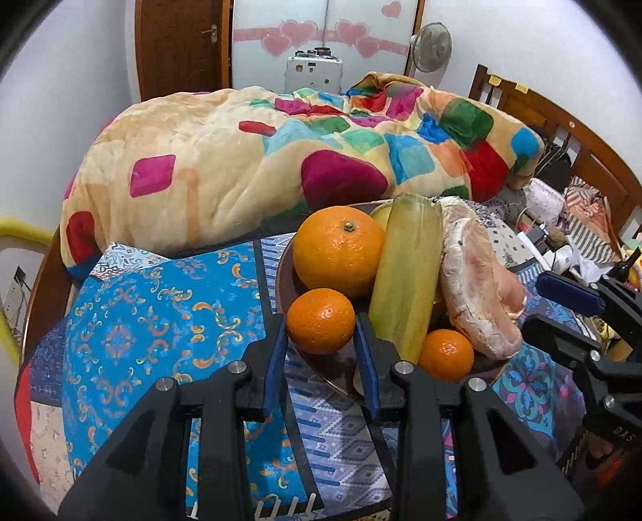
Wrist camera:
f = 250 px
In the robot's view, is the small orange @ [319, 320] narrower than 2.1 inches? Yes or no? yes
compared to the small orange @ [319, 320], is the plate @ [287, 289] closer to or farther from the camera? farther
